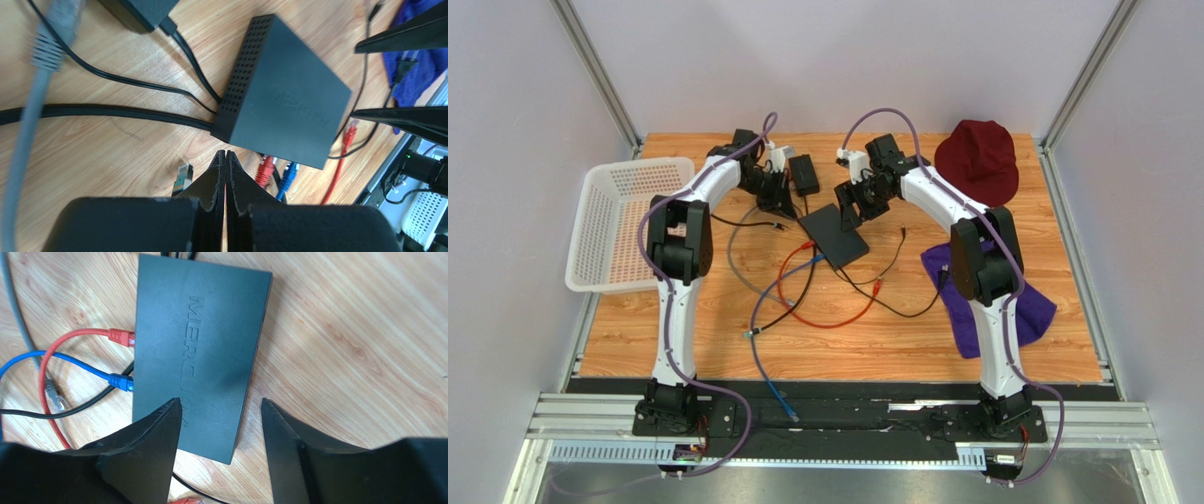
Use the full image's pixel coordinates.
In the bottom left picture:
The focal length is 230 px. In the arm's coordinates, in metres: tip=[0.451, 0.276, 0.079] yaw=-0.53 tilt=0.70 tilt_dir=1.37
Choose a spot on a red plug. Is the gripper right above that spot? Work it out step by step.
Red plug: at (122, 336)
Spot straight below the gripper: (230, 391)
Error right in the picture: about -0.100 m
Error up in the picture: about 0.042 m
Picture right, in the arm's axes = (cos(yaw), sin(yaw)) = (cos(-0.53), sin(-0.53)) = (0.863, -0.506)
Picture up, in the arm's axes = (-sin(yaw), cos(yaw)) = (0.506, 0.863)
Move = error right * picture right + error up * picture up = -0.100 * (0.863, -0.506) + 0.042 * (0.506, 0.863) = (-0.065, 0.087) m
New position = tip + move = (0.451, 0.276) + (-0.065, 0.087) = (0.386, 0.363) m
Distance to move = sqrt((-0.065)^2 + 0.087^2) = 0.109 m
Lined up (within 0.02 m)? 0.109 >= 0.02, so no
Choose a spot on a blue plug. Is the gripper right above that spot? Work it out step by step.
Blue plug: at (122, 382)
Spot straight below the gripper: (230, 391)
Error right in the picture: about -0.108 m
Error up in the picture: about 0.000 m
Picture right, in the arm's axes = (cos(yaw), sin(yaw)) = (cos(-0.53), sin(-0.53)) = (0.863, -0.506)
Picture up, in the arm's axes = (-sin(yaw), cos(yaw)) = (0.506, 0.863)
Move = error right * picture right + error up * picture up = -0.108 * (0.863, -0.506) + 0.000 * (0.506, 0.863) = (-0.093, 0.055) m
New position = tip + move = (0.451, 0.276) + (-0.093, 0.055) = (0.358, 0.331) m
Distance to move = sqrt((-0.093)^2 + 0.055^2) = 0.108 m
Lined up (within 0.02 m)? 0.108 >= 0.02, so no
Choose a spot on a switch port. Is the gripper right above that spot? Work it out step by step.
Switch port: at (135, 359)
Spot straight below the gripper: (230, 391)
Error right in the picture: about -0.084 m
Error up in the picture: about 0.023 m
Picture right, in the arm's axes = (cos(yaw), sin(yaw)) = (cos(-0.53), sin(-0.53)) = (0.863, -0.506)
Picture up, in the arm's axes = (-sin(yaw), cos(yaw)) = (0.506, 0.863)
Move = error right * picture right + error up * picture up = -0.084 * (0.863, -0.506) + 0.023 * (0.506, 0.863) = (-0.061, 0.062) m
New position = tip + move = (0.451, 0.276) + (-0.061, 0.062) = (0.390, 0.338) m
Distance to move = sqrt((-0.061)^2 + 0.062^2) = 0.087 m
Lined up (within 0.02 m)? 0.087 >= 0.02, so no
